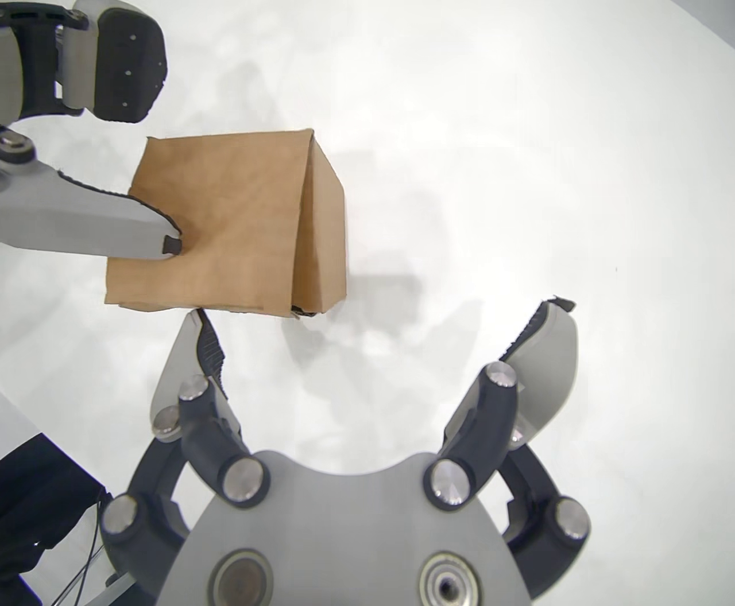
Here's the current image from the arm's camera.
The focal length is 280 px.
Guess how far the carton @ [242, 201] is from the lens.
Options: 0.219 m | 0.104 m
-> 0.104 m
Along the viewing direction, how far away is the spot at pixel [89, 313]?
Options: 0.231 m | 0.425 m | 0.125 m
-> 0.231 m
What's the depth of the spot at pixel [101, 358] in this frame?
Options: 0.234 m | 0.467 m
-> 0.234 m
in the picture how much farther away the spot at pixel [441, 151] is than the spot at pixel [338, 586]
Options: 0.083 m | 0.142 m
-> 0.142 m
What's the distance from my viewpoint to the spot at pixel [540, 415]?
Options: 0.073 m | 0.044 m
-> 0.073 m
